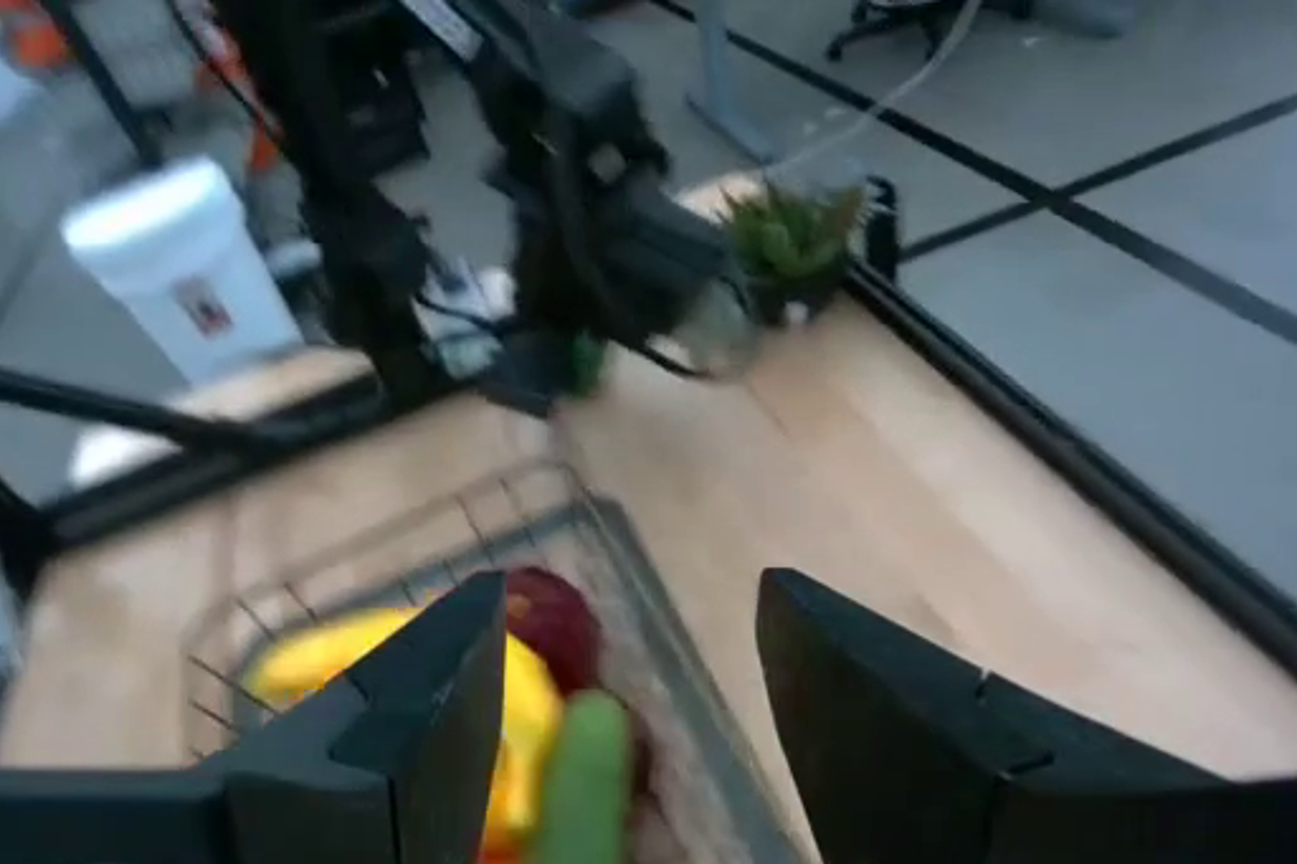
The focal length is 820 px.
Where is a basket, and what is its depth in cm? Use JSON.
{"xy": [528, 518], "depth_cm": 58.8}
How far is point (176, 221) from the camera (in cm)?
207.0
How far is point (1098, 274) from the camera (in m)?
1.804
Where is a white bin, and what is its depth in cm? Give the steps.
Location: (160, 241)
Edge pixels: (124, 303), (251, 245)
Span in the image = √((251 − 124)² + (303 − 245)²) = 140 px
True span ≈ 36.7 cm
Depth = focal length × true span / span in the image = 820 × 36.7 / 140 = 215.0 cm
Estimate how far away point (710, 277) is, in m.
0.460
